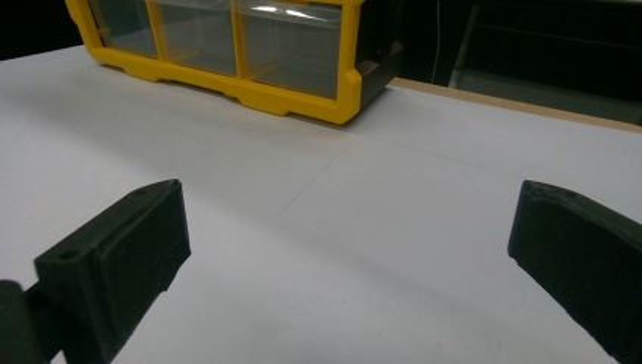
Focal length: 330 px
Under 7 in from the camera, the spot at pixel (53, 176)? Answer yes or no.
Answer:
no
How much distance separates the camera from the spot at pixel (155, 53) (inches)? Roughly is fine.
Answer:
~16 in
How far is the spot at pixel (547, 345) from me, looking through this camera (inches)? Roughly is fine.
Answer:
~6 in
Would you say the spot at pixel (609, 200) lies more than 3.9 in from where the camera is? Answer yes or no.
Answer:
yes
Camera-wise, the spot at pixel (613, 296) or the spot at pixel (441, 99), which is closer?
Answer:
the spot at pixel (613, 296)
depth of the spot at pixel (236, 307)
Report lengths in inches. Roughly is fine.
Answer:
~6 in
